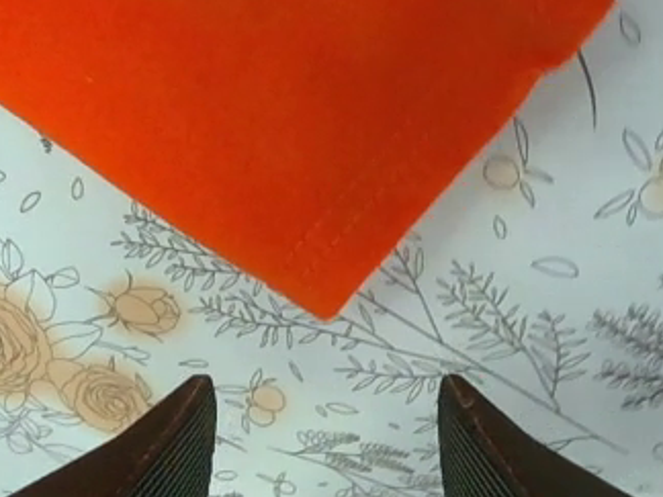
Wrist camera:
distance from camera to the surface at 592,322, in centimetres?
20.8
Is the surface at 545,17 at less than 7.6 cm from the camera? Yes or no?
No.
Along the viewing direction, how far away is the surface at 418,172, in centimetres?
18.8
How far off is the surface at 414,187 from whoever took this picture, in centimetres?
18.9
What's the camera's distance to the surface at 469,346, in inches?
8.6
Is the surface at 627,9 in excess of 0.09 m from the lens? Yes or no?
Yes.
